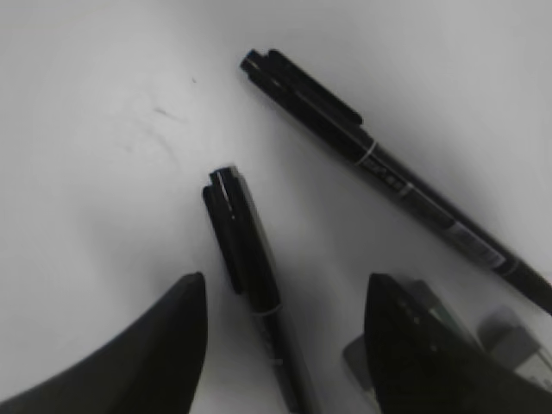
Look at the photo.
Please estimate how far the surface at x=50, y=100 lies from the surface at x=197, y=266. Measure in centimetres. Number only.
7.6

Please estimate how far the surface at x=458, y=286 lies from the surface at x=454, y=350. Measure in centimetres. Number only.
8.4

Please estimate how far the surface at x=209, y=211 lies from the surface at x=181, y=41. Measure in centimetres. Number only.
5.8

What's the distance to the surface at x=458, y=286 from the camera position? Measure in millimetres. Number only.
157

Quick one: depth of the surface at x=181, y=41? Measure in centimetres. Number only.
14.4

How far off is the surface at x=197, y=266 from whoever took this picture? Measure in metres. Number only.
0.153

